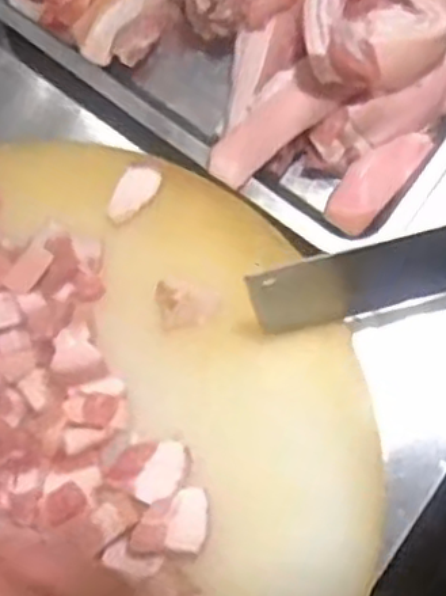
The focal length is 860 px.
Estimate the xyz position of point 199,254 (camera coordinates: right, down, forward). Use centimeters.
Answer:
(-1.4, -2.9, 55.9)

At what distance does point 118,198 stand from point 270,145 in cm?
10.3

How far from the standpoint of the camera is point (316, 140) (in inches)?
22.57

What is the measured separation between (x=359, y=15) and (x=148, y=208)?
19.3cm

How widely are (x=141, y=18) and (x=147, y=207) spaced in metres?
0.15

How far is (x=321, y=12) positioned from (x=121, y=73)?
16.3 centimetres

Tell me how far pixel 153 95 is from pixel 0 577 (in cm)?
35.2

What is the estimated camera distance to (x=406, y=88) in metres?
0.57

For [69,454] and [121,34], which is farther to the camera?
[121,34]

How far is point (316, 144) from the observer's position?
574mm

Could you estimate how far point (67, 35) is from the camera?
0.60 meters

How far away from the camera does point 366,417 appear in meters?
0.53

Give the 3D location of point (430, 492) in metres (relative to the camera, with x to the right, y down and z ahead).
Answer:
(0.135, 0.125, 0.564)

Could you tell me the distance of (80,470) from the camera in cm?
53.4

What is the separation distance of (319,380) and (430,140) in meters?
0.19

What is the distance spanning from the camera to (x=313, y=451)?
537mm

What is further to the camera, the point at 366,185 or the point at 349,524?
the point at 366,185

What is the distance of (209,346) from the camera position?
0.55 meters

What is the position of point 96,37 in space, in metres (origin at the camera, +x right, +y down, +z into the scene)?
(-0.087, -0.180, 0.592)

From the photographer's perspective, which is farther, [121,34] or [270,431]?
[121,34]

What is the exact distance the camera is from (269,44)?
56.2 cm
